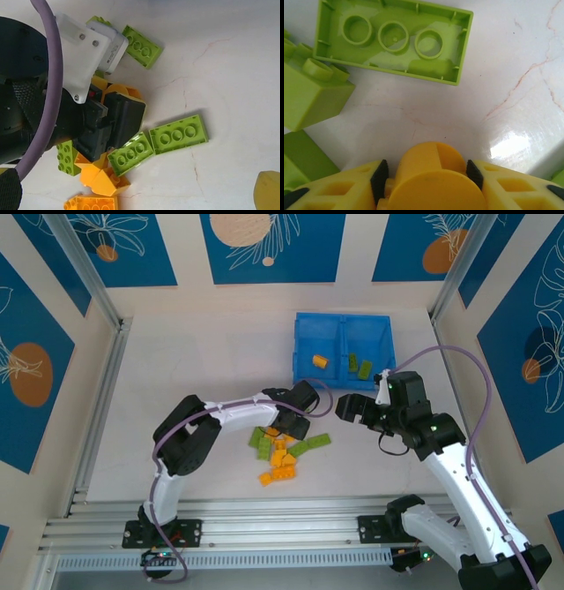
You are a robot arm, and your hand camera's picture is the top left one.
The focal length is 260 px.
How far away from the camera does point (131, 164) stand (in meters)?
0.324

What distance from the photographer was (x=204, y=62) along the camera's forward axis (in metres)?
0.295

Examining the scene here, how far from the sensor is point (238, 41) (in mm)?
278

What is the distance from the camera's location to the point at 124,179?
333 mm

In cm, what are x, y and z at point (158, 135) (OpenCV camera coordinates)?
(2.2, 3.6, 31.1)

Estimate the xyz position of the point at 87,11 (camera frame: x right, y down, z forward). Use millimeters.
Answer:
(-84, -148, 397)

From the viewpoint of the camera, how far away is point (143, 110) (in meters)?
0.290

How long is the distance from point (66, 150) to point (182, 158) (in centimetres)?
16.3

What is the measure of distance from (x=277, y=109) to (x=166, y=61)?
0.438ft

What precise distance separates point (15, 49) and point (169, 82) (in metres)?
0.198

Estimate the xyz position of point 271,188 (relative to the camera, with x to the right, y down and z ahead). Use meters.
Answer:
(0.043, 0.027, 0.086)

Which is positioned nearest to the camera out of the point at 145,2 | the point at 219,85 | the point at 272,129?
the point at 272,129

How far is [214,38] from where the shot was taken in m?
0.291

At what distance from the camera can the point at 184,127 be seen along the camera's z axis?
0.294 meters

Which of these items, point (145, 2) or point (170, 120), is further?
point (145, 2)

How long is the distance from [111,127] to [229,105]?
128 mm

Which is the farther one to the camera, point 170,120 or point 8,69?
point 170,120

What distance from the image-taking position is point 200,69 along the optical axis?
29.7 cm

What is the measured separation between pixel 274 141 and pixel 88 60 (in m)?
0.194

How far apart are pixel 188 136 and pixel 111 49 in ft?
0.420

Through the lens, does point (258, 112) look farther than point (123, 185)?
No

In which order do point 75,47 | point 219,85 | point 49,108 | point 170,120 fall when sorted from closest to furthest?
point 49,108 < point 75,47 < point 219,85 < point 170,120

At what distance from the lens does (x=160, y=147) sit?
307 mm
